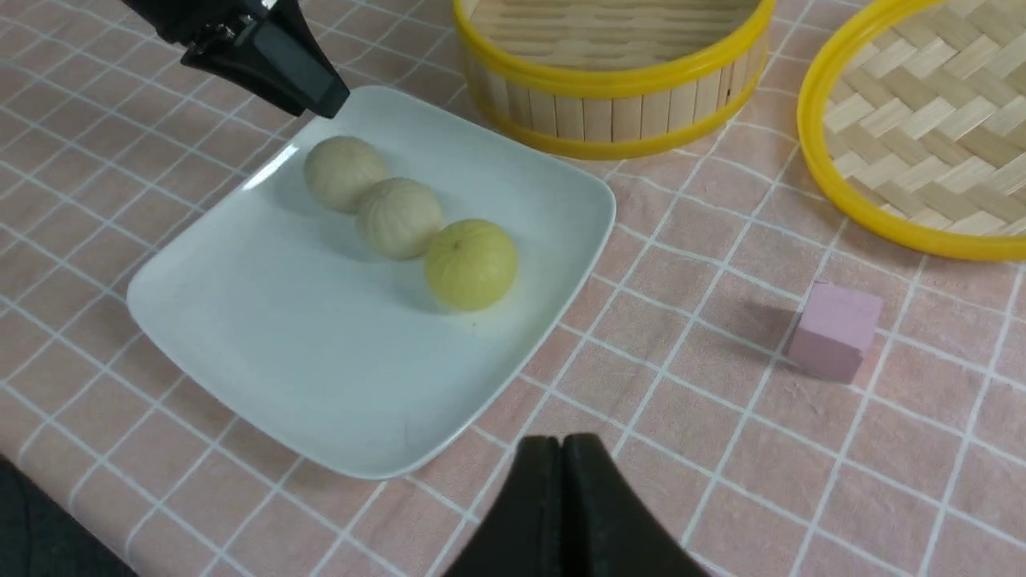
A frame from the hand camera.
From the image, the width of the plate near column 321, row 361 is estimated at 24.2 cm.
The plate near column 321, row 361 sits 42.2 cm from the camera.
